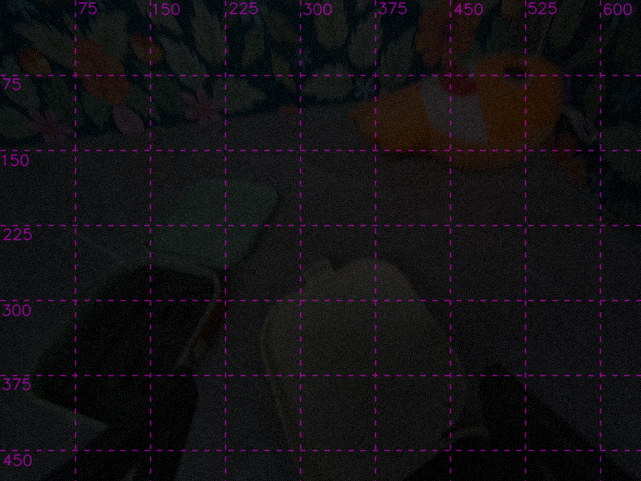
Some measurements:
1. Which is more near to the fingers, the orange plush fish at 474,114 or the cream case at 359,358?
The cream case is closer.
